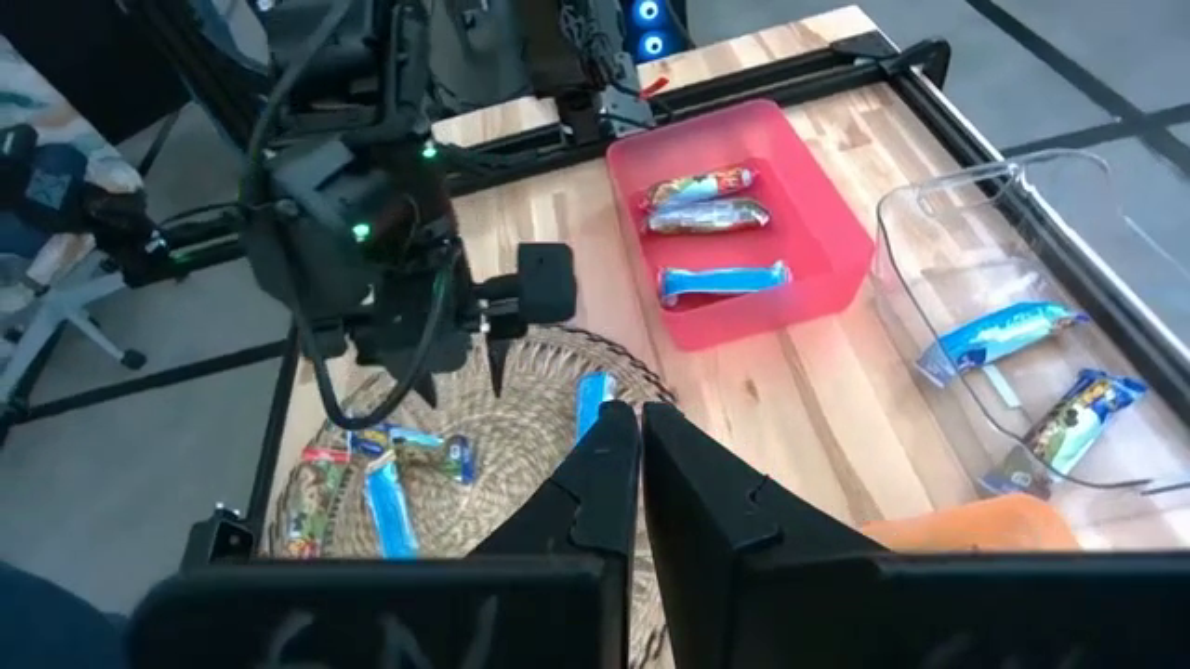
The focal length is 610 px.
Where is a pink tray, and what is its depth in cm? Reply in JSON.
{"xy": [815, 238], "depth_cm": 59.1}
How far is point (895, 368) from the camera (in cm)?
49.2
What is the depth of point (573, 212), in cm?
69.7
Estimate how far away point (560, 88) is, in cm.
66.3
